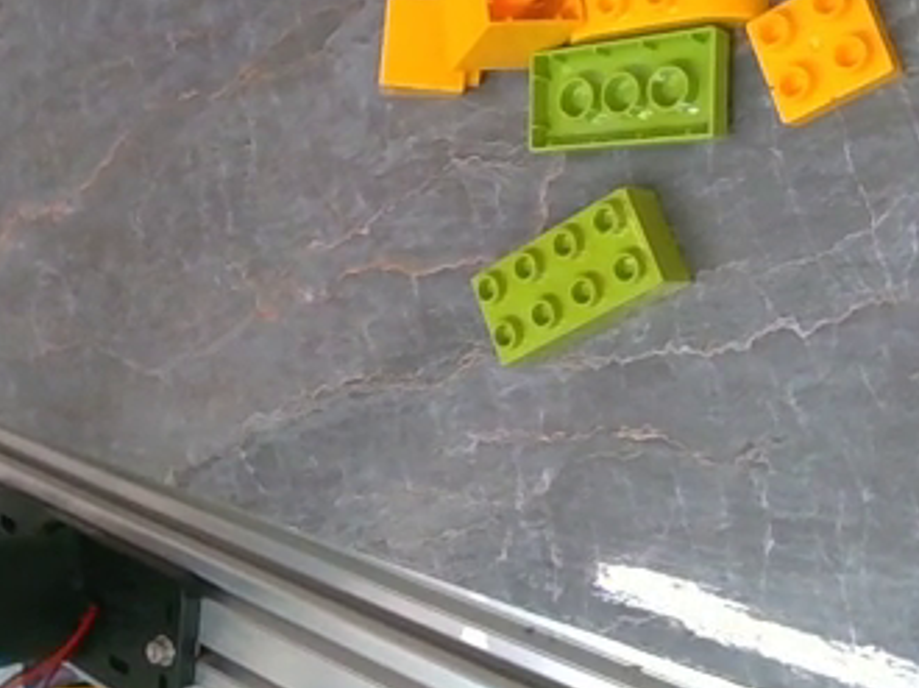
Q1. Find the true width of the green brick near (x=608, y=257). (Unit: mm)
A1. 33 millimetres

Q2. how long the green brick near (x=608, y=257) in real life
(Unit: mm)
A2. 66 millimetres

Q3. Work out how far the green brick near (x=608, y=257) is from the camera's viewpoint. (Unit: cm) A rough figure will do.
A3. 33 centimetres

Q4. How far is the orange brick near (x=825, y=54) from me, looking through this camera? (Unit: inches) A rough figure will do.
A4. 11 inches

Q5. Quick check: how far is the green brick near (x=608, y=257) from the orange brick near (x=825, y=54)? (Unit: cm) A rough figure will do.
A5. 8 centimetres

